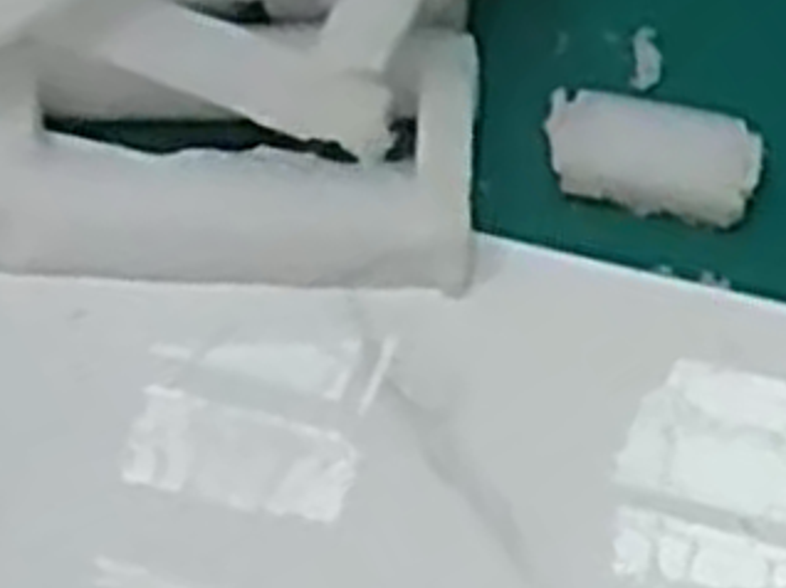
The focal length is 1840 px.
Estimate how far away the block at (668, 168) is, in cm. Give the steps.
Endpoints: (545, 135), (762, 180)
Real size: about 6.6 cm
Apparent size = sqrt((762 - 545)^2 + (180 - 135)^2) = 222 px
Depth = focal length * real size / apparent size = 1840 * 6.6 / 222 = 54.7 cm
